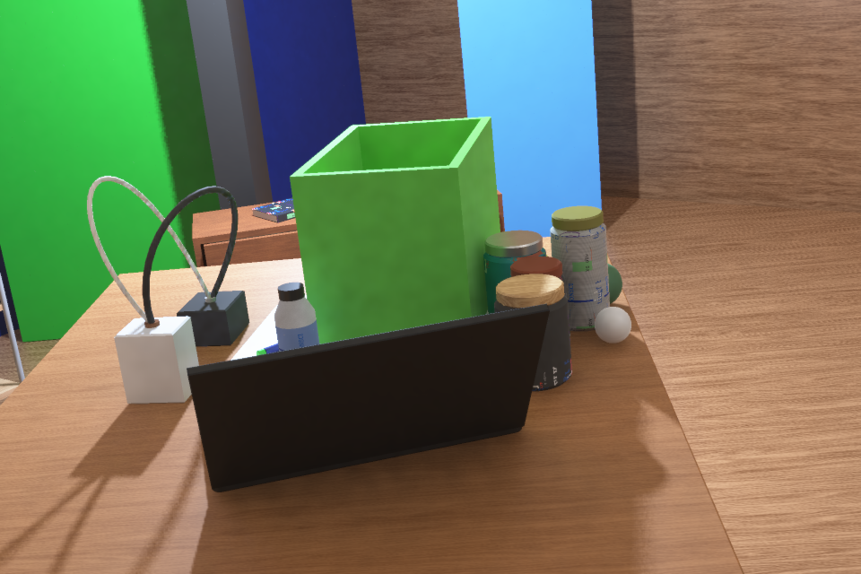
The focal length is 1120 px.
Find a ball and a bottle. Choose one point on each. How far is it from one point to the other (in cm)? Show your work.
Ball: pixel (613, 325), depth ≈ 128.7 cm
Bottle: pixel (295, 318), depth ≈ 127.3 cm
Difference across the image ≈ 36.4 cm
Depth difference = 128.7 - 127.3 = 1.4 cm
Straight-line distance = √(difference across the image² + depth difference²) = √(36.4² + 1.4²) = 36.4 cm
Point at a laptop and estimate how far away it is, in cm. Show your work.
Location: (366, 397)
Edges: (199, 430), (535, 370)
Size in pixels = √((535 - 199)² + (430 - 370)²) = 341 px
Real size ≈ 30.8 cm
Depth = focal length × real size / size in pixels = 1120 × 30.8 / 341 = 101.2 cm
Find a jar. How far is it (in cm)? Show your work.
Location: (582, 262)
Edges: (576, 206), (583, 331)
Size in pixels = √((583 - 576)² + (331 - 206)²) = 125 px
Real size ≈ 15.1 cm
Depth = focal length × real size / size in pixels = 1120 × 15.1 / 125 = 135.3 cm
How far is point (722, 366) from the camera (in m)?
3.042
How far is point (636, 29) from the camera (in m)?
4.511
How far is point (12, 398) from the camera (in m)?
1.331
